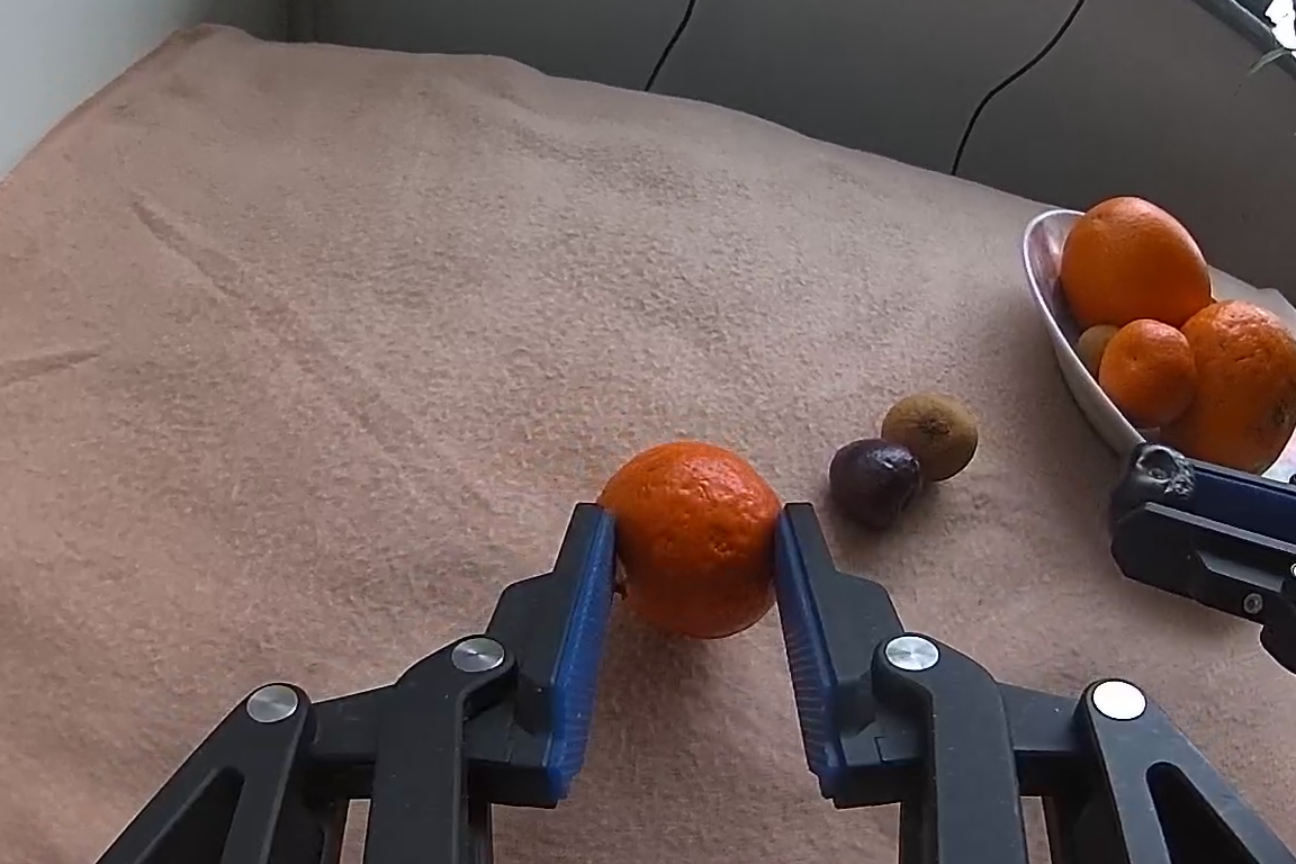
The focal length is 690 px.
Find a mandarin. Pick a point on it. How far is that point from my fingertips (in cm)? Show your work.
Where the fingertips would meet: pixel (693, 526), depth ≈ 13.1 cm
Mandarin: pixel (692, 555), depth ≈ 11.8 cm
Ahead = object depth - fingertip depth = 11.8 - 13.1 = -1.3 cm
Right of the fingertips ≈ 0.0 cm
Down from the fingertips ≈ 0.2 cm
Total distance = sqrt(ahead^2 + right^2 + down^2) = sqrt((-1.3)^2 + 0.0^2 + 0.2^2) = 1.3 cm
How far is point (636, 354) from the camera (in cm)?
19.8
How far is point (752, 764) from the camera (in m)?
0.123
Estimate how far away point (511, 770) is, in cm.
6.6
